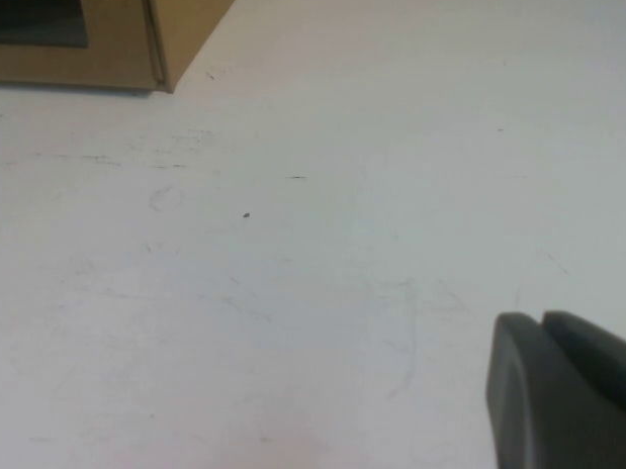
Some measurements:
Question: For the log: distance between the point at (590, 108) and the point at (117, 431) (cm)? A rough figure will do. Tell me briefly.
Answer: That's roughly 37cm.

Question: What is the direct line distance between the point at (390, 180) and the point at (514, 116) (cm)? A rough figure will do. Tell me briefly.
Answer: They're about 12cm apart.

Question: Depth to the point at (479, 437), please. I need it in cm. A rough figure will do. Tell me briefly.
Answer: The point at (479, 437) sits about 24cm away.

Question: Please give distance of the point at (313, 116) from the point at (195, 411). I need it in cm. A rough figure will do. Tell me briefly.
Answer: My estimate is 24cm.

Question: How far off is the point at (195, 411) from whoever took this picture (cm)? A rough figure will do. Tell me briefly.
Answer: About 25cm from the camera.

